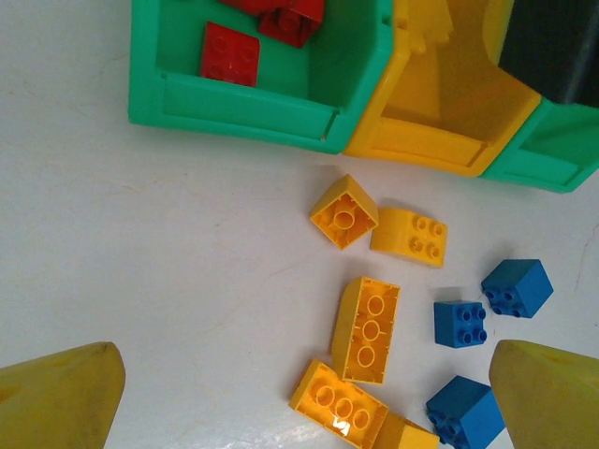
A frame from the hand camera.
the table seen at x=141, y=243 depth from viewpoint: 20.0 centimetres
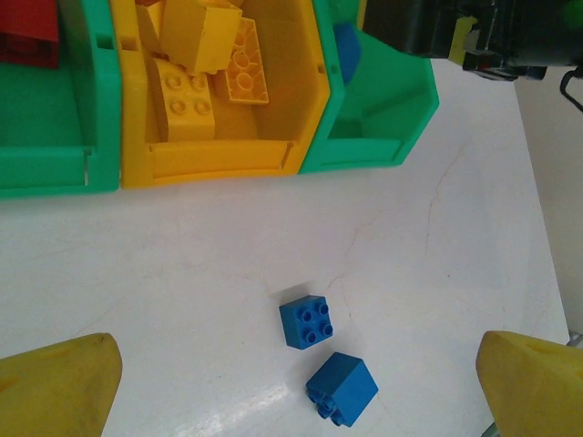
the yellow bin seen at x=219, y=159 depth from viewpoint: 21.8 centimetres
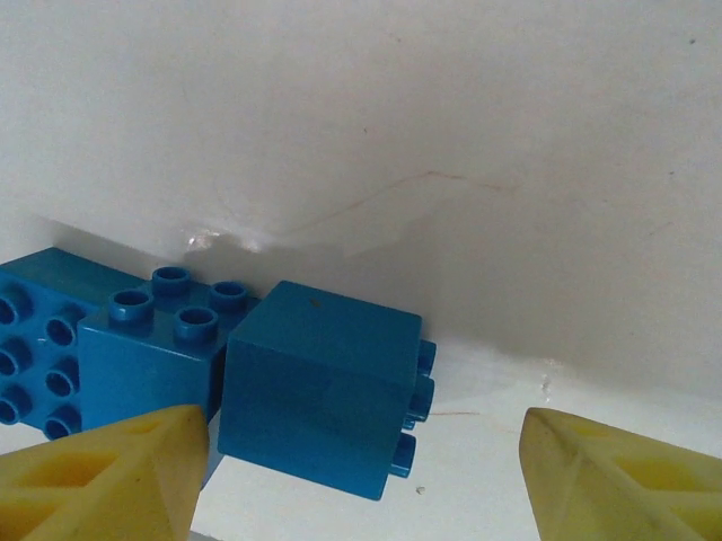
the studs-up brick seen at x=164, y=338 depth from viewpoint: 9.6 centimetres
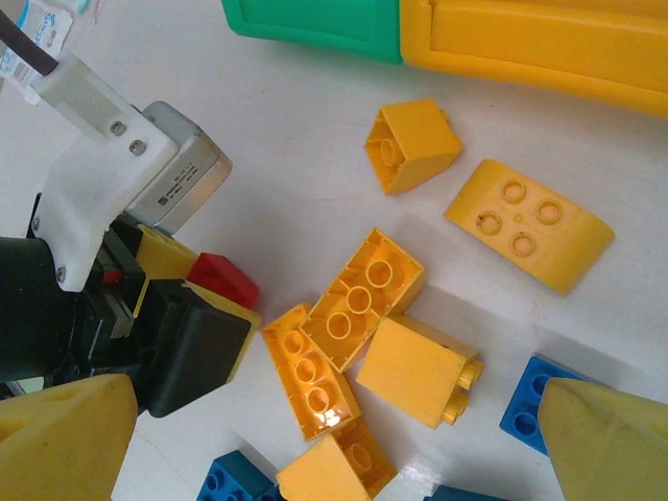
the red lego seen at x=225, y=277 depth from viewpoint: 22.3 centimetres
